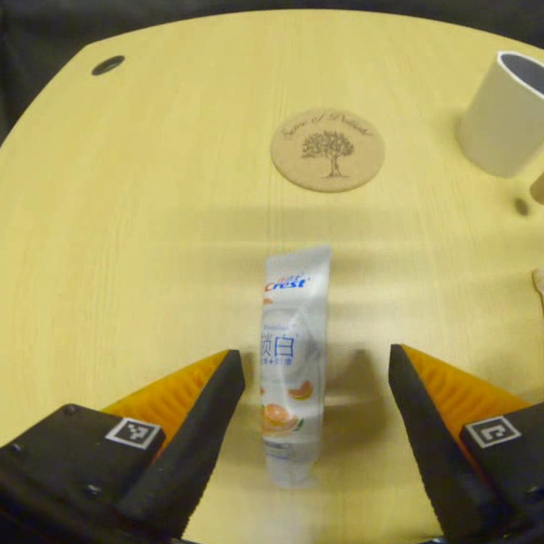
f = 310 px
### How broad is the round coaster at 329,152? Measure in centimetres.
about 9.2 centimetres

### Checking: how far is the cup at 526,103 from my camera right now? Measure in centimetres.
about 16.9 centimetres

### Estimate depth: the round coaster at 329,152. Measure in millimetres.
about 240 millimetres

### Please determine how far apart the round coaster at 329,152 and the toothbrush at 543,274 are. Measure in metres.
about 0.209 metres

